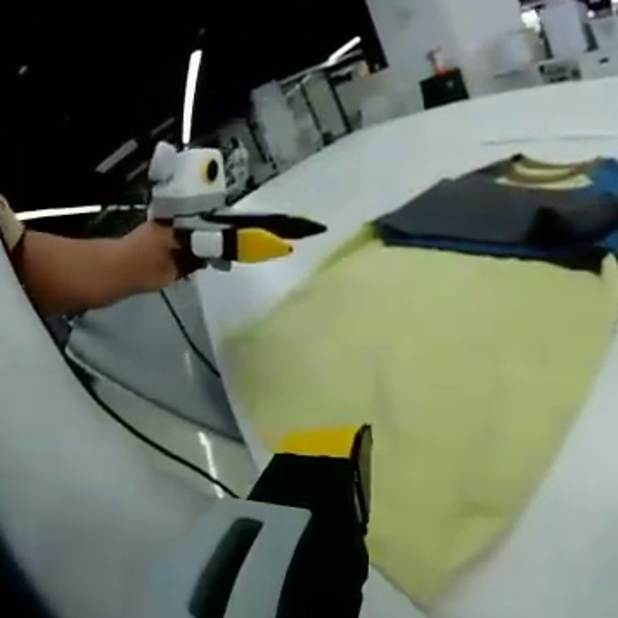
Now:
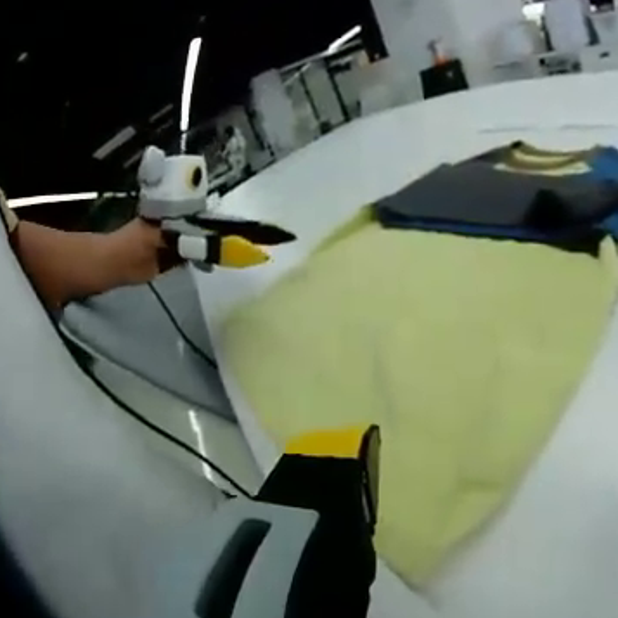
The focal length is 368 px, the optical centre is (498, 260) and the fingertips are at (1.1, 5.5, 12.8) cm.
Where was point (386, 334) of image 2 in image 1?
[388, 352]
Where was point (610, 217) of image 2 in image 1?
[611, 234]
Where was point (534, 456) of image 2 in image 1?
[537, 480]
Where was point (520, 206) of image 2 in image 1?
[521, 223]
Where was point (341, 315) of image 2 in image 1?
[345, 336]
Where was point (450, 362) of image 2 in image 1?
[453, 382]
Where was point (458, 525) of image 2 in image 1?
[462, 550]
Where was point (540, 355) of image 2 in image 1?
[542, 375]
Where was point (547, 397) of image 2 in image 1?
[550, 418]
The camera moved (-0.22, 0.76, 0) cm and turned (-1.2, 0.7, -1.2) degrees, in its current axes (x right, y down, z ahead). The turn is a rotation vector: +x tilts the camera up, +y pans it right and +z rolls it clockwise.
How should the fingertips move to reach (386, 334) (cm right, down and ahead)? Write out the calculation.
In image 1: (388, 352)
Lens distortion: small
Without the rotation = (388, 352) rotated by (1.2, -0.7, 1.2) degrees = (382, 342)
Shift in y = 342 - 334 = 8 px, too small to triangulate
Depth by eye ≈ 23.7 cm
Right of the camera ≈ -7.5 cm
Down from the camera ≈ 5.0 cm
Offset = (right, down, depth) - fingertips = (-7.5, 5.0, 23.7) - (1.1, 5.5, 12.8) = (-8.6, -0.5, 10.9) cm
Is that point where the fingertips would close? no
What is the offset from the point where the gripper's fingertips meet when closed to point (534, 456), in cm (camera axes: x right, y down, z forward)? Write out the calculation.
In image 1: (537, 480)
Lens distortion: too large to triangulate
Depth by eye ≈ 14.1 cm
Right of the camera ≈ 1.5 cm
Down from the camera ≈ 8.4 cm
Offset = (right, down, depth) - fingertips = (1.5, 8.4, 14.1) - (1.1, 5.5, 12.8) = (0.4, 2.9, 1.3) cm
Is that point where the fingertips would close? no
